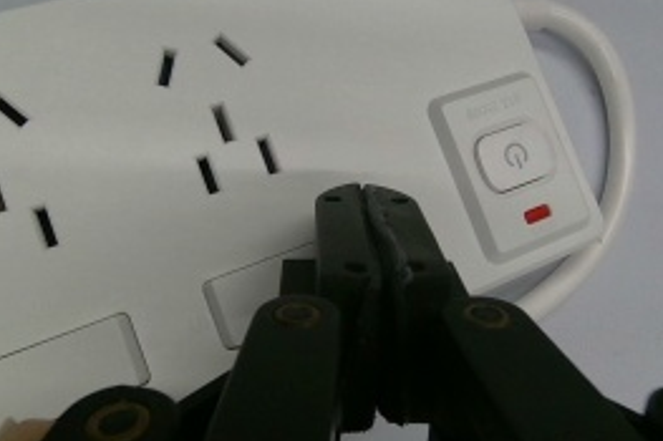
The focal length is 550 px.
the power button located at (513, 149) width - 13 millimetres
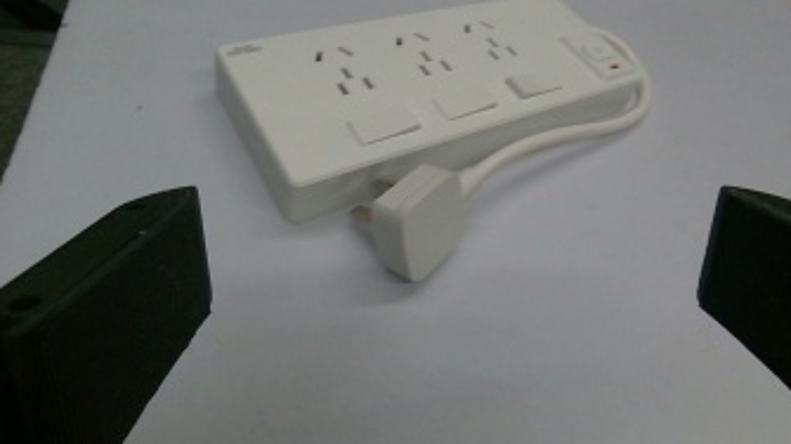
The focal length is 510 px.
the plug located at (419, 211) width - 40 millimetres
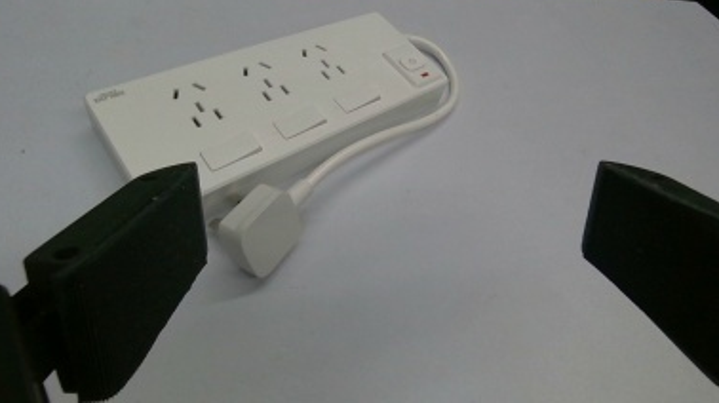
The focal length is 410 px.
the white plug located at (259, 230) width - 38 millimetres
